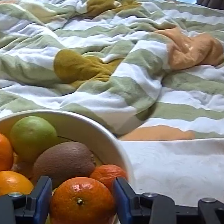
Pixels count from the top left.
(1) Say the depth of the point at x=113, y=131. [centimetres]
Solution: 53 cm
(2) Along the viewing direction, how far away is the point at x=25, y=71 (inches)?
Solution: 26 in
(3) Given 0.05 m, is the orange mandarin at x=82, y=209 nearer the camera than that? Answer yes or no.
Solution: no
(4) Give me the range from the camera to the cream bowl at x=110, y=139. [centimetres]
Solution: 28 cm
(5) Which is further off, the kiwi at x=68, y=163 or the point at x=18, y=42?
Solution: the point at x=18, y=42
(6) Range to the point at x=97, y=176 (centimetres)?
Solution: 23 cm
